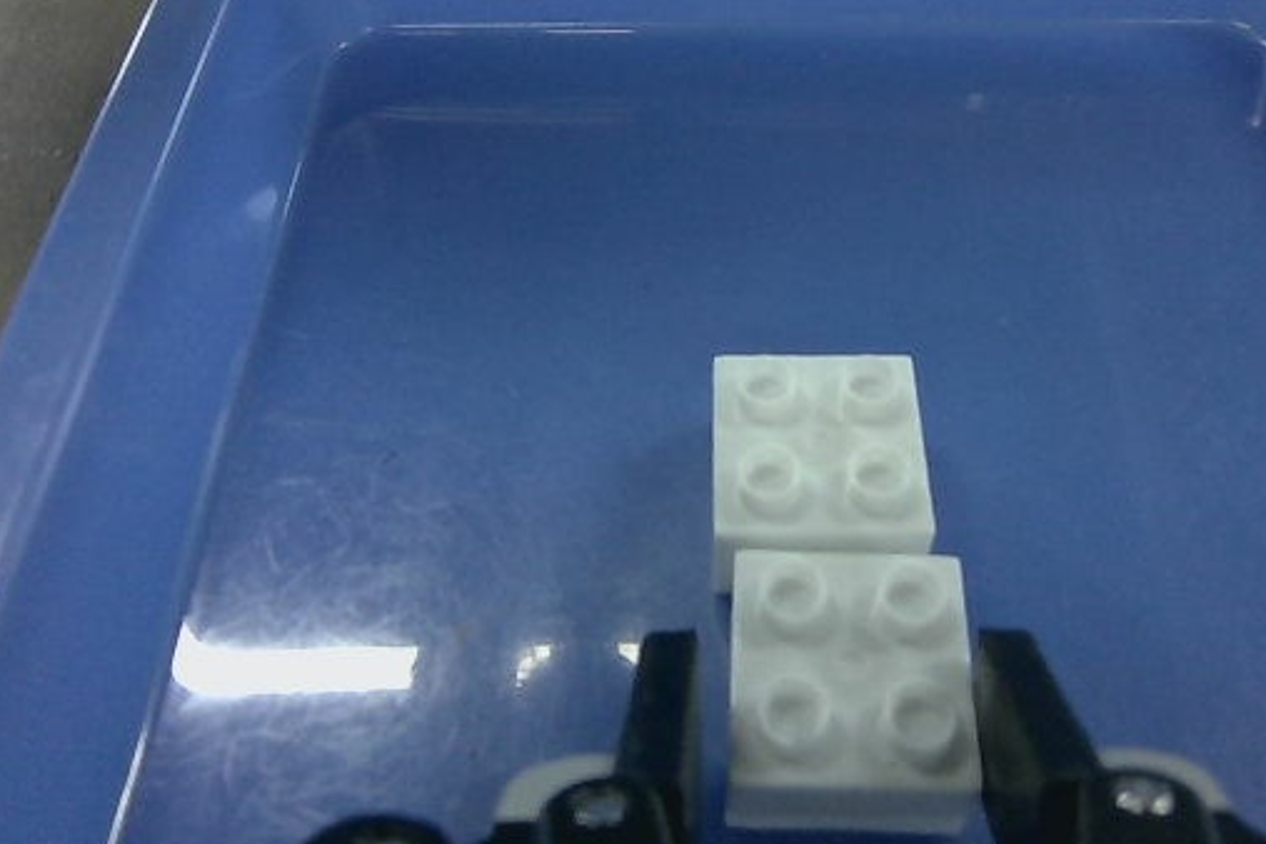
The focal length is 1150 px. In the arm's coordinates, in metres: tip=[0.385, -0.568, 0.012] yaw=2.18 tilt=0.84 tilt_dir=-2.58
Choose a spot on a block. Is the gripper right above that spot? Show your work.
Block: pixel (850, 642)
Where the gripper would land: (839, 708)
Error right in the image ≈ 0.001 m
Error up in the image ≈ 0.003 m
Image right, in the arm's axes = (cos(yaw), sin(yaw)) = (cos(2.18), sin(2.18)) = (-0.572, 0.820)
Image up, in the arm's axes = (-sin(yaw), cos(yaw)) = (-0.820, -0.572)
Move = error right * image right + error up * image up = 0.001 * (-0.572, 0.820) + 0.003 * (-0.820, -0.572) = (-0.003, -0.001) m
Goal = tip + move = (0.385, -0.568) + (-0.003, -0.001) = (0.382, -0.569) m
Distance to move = sqrt((-0.003)^2 + (-0.001)^2) = 0.003 m
Lined up (within 0.02 m)? 0.003 < 0.02, so yes
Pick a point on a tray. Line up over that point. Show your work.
Tray: pixel (473, 146)
Where the gripper would land: (839, 708)
Error right in the image ≈ -0.069 m
Error up in the image ≈ 0.123 m
Image right, in the arm's axes = (cos(yaw), sin(yaw)) = (cos(2.18), sin(2.18)) = (-0.572, 0.820)
Image up, in the arm's axes = (-sin(yaw), cos(yaw)) = (-0.820, -0.572)
Move = error right * image right + error up * image up = -0.069 * (-0.572, 0.820) + 0.123 * (-0.820, -0.572) = (-0.061, -0.127) m
Goal = tip + move = (0.385, -0.568) + (-0.061, -0.127) = (0.324, -0.695) m
Distance to move = sqrt((-0.061)^2 + (-0.127)^2) = 0.141 m
Already lined up (within 0.02 m)? 0.141 >= 0.02, so no
